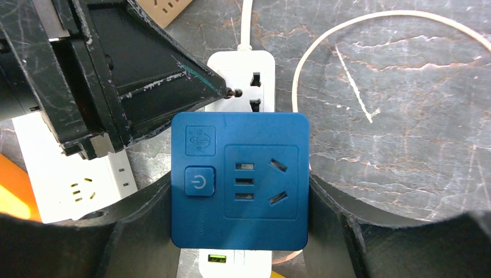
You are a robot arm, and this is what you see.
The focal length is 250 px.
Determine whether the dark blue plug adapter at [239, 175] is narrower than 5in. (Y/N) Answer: Y
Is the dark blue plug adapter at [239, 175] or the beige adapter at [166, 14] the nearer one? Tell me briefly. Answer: The dark blue plug adapter.
